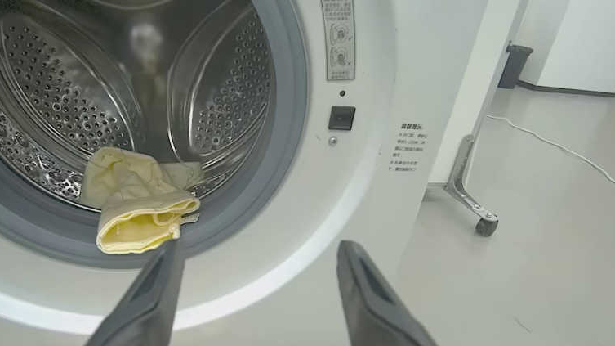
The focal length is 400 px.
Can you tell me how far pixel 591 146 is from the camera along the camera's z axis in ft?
7.750

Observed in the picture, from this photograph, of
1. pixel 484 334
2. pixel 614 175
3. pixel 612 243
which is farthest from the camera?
pixel 614 175

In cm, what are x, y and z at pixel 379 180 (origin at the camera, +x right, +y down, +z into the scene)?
(6.9, 0.9, 40.1)

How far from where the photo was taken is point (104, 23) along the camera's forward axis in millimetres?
632

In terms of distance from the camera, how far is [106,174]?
52.4cm

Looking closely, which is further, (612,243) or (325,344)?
(612,243)

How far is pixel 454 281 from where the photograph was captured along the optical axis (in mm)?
1026

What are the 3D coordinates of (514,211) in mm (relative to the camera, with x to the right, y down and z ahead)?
(709, 139, 1452)

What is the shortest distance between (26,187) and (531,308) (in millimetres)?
1059

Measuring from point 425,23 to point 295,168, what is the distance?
165 millimetres

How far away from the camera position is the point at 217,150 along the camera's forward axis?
0.749 metres

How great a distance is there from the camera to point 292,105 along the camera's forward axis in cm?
36.3

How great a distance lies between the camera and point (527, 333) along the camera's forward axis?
0.886 meters

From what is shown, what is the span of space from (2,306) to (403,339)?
1.497 feet

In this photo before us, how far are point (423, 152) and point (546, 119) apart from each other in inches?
110.31

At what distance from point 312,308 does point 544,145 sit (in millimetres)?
2198

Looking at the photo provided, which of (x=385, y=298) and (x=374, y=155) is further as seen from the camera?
(x=374, y=155)

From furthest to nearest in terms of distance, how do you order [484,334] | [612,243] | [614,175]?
[614,175]
[612,243]
[484,334]

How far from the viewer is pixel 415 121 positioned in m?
0.384

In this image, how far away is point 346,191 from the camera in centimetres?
41.2

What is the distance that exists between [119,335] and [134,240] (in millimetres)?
344

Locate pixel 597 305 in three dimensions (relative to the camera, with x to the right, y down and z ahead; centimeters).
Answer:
(71.9, 33.1, 102.3)

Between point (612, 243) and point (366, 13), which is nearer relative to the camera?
point (366, 13)
